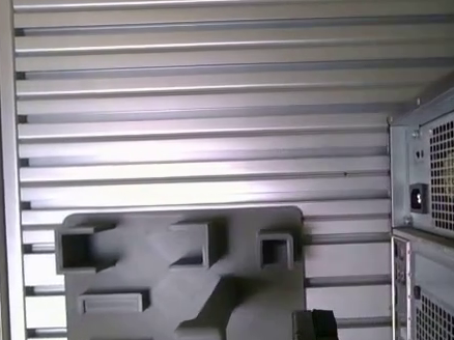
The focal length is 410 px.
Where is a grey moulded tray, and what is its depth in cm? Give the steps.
Location: (169, 289)
Edges: (68, 313), (305, 303)
Apparent size = √((305 - 68)² + (313 - 303)²) = 237 px
Real size ≈ 21.5 cm
Depth = focal length · real size / apparent size = 410 · 21.5 / 237 = 37.2 cm
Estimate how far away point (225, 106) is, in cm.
37.3
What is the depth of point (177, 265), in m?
0.346
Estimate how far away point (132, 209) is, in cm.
37.5
